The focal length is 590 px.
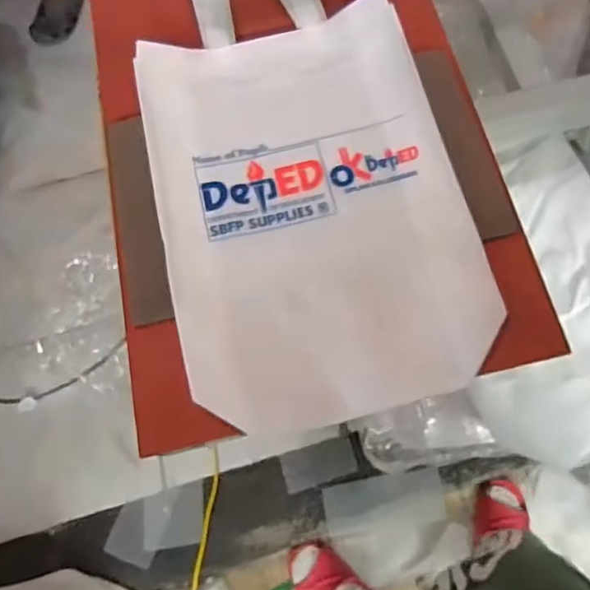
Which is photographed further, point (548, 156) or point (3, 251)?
point (3, 251)

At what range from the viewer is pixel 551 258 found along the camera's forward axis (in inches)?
32.06

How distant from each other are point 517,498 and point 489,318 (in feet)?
3.18

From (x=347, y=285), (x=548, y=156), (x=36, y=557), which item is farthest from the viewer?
(x=36, y=557)

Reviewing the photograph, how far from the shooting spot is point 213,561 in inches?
53.19

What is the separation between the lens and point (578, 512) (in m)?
1.39

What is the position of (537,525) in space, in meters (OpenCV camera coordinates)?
(0.538, 0.495, 1.392)

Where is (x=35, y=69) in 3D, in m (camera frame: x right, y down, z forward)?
(-0.755, -0.662, 1.660)

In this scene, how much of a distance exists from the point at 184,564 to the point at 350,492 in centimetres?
37.5

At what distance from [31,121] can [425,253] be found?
4.590 feet

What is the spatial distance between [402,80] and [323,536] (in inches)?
40.92

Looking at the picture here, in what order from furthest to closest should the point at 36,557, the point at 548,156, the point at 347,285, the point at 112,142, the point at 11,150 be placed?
the point at 11,150 > the point at 36,557 > the point at 548,156 > the point at 112,142 > the point at 347,285

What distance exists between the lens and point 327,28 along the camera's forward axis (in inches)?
24.58

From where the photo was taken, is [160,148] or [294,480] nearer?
[160,148]

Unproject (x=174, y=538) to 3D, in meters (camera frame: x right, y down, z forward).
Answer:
(-0.249, 0.494, 1.333)

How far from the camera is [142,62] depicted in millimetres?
611

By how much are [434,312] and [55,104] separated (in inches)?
56.98

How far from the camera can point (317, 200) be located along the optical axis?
0.59m

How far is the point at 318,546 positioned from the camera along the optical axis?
1.35 meters

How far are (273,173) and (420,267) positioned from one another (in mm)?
180

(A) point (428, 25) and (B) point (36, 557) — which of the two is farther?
(B) point (36, 557)

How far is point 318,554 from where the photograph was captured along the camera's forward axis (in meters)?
1.34

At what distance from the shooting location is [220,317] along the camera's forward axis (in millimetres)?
561
